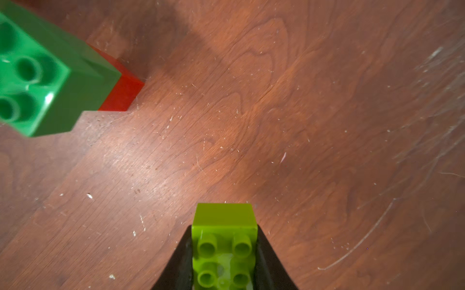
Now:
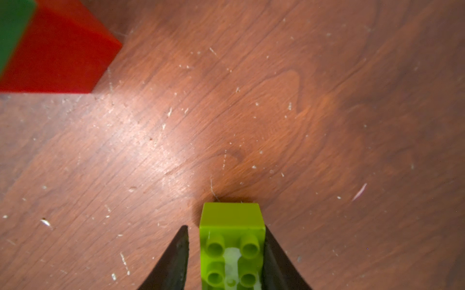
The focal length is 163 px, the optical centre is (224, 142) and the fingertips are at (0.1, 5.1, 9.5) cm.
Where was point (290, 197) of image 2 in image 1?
[244, 164]
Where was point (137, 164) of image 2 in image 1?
[152, 151]
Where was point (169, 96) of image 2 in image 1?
[171, 110]
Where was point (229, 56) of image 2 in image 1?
[202, 87]
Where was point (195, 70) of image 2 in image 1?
[185, 95]
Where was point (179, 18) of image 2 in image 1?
[175, 70]
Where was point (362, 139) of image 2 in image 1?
[278, 127]
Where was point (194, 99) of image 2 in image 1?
[184, 110]
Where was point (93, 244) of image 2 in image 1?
[121, 209]
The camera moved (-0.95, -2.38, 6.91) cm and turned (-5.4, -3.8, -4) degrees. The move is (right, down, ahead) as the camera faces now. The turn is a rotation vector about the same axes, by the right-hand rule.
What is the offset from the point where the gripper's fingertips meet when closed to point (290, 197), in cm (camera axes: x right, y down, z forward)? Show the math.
In image 1: (244, 164)
Lens distortion: small
Without the rotation = (244, 164) rotated by (5.4, 3.8, 4) degrees = (254, 150)
Disparity in y = 150 - 197 = -47 px
Pixels from centre = 150 - 142 = 8 px
Depth = (focal length × move down - pixels from centre × move ahead) / disparity = (163 × (-2.38) - 8 × 6.91) / (-47) = (-387.94 - 55.28) / (-47) = -443.22 / (-47) = 9.4 cm
Right of the camera ≈ 3.8 cm
Down from the camera ≈ 3.0 cm
Offset = (right, down, depth) - fingertips = (3.8, 3.0, 9.4) - (0.1, 5.1, 9.5) = (3.7, -2.1, -0.1) cm
Is that point where the fingertips would close? no
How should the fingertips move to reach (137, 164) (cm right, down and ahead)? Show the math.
In image 1: (152, 151)
Lens distortion: small
Without the rotation = (152, 151) rotated by (5.4, 3.8, 4) degrees = (165, 131)
Disparity in y = 131 - 164 = -33 px
Pixels from centre = 131 - 142 = -11 px
Depth = (focal length × move down - pixels from centre × move ahead) / disparity = (163 × (-2.38) - (-11) × 6.91) / (-33) = (-387.94 - (-76.01)) / (-33) = -311.93 / (-33) = 9.5 cm
Right of the camera = (x - centre x) × depth / focal length = (137 - 224) × 9.5 / 163 = -5.1 cm
Down from the camera = (y - centre y) × depth / focal length = (164 - 142) × 9.5 / 163 = 1.3 cm
Offset = (right, down, depth) - fingertips = (-5.1, 1.3, 9.5) - (0.1, 5.1, 9.5) = (-5.2, -3.8, 0.0) cm
Is that point where the fingertips would close? no
